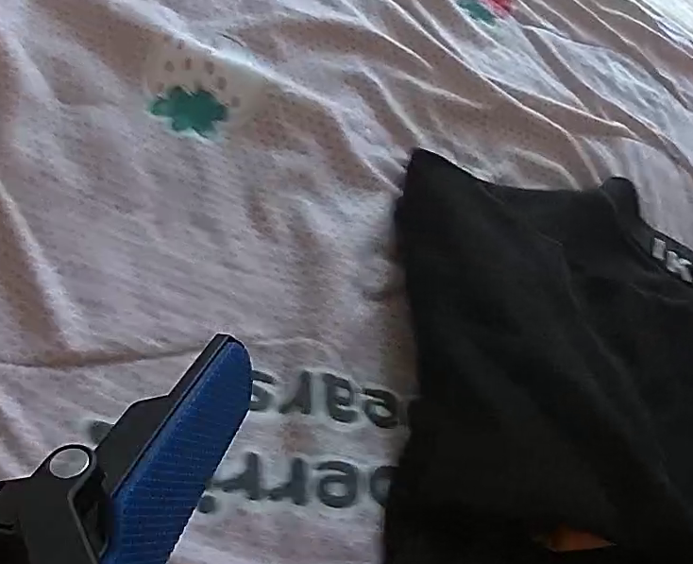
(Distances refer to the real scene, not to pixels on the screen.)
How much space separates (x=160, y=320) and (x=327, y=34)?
7.56 inches

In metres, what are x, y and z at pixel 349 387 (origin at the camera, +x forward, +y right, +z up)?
(0.213, 0.000, -0.039)

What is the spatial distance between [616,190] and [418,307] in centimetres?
17.3

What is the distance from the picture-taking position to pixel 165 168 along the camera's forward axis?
0.239 m

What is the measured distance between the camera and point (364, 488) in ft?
0.634

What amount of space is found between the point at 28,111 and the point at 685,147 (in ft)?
1.576

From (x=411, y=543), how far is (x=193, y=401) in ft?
0.384

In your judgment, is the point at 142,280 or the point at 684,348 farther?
the point at 684,348

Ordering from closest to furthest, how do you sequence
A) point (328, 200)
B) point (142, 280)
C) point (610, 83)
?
1. point (142, 280)
2. point (328, 200)
3. point (610, 83)

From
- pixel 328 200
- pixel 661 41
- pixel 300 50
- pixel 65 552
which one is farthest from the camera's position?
pixel 661 41

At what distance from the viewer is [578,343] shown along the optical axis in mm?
232

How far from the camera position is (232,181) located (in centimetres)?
24.8

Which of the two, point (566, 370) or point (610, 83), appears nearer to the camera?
point (566, 370)

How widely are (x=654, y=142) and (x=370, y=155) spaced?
266 mm

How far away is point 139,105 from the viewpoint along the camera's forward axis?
0.808 ft

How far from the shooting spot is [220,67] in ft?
0.854

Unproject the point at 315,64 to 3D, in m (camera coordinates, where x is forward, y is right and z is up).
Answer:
(0.296, -0.019, 0.114)

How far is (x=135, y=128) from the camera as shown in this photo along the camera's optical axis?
0.241m

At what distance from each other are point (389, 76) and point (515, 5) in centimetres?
18.8

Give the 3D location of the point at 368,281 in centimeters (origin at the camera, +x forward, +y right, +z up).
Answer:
(24.2, 0.9, 0.0)

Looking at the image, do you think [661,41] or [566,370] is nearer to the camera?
[566,370]

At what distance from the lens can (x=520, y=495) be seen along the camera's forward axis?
0.621 feet

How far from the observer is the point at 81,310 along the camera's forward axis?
0.195 m
